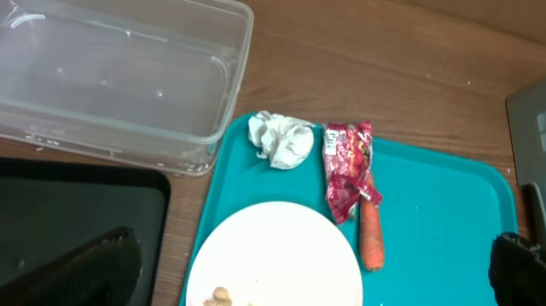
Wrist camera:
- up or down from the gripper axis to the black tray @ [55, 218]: down
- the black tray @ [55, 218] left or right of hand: left
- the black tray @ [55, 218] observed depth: 383 mm
